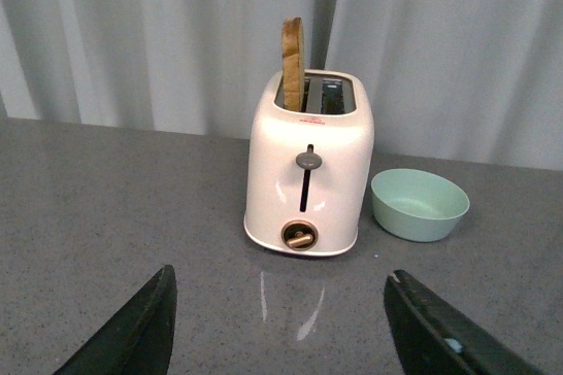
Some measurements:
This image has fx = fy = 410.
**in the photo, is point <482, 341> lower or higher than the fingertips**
Lower

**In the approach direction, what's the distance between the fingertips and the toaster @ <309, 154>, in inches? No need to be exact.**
10 inches

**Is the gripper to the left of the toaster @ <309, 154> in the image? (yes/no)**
Yes

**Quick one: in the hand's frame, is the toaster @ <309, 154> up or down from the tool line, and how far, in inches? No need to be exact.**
3 inches down

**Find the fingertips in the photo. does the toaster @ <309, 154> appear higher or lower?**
Higher

